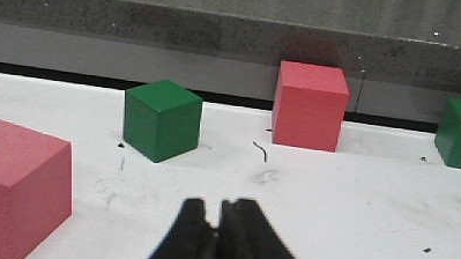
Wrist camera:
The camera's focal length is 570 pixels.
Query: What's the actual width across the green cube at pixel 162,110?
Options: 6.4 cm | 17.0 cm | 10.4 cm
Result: 6.4 cm
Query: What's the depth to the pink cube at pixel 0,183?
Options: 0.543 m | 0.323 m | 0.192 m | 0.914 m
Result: 0.323 m
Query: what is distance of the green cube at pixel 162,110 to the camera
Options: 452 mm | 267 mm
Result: 452 mm
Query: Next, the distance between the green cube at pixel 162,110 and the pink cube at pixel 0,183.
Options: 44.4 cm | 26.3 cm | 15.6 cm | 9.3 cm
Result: 15.6 cm
